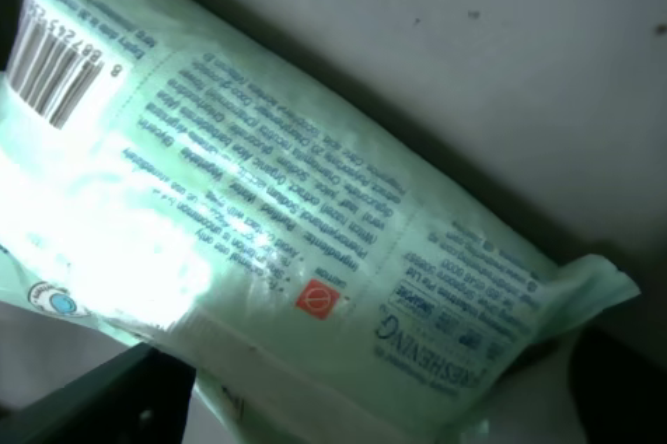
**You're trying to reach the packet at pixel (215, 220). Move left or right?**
left

